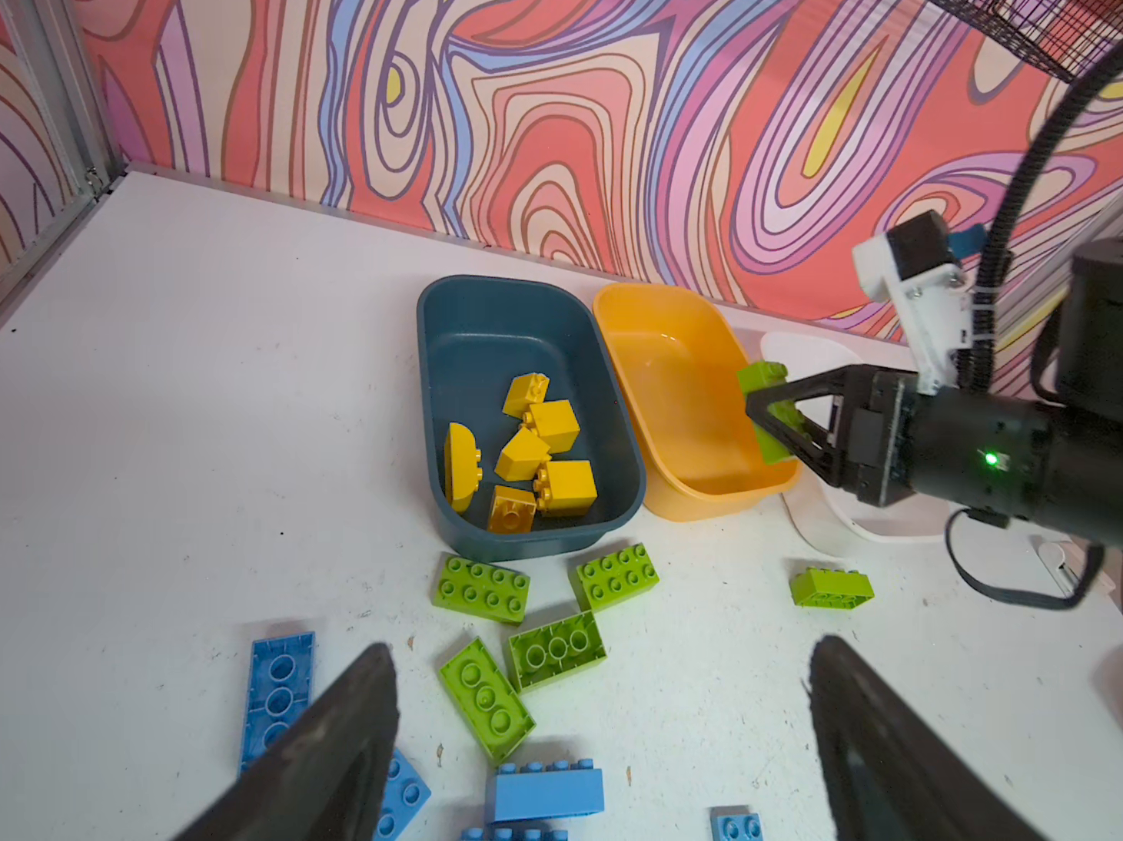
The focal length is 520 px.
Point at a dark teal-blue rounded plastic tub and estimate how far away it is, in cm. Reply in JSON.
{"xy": [497, 329], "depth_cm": 52.0}
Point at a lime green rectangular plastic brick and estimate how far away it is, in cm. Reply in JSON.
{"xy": [477, 685], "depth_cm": 33.2}
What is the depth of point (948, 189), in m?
0.678
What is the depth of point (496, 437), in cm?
45.5
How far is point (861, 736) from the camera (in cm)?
7.7
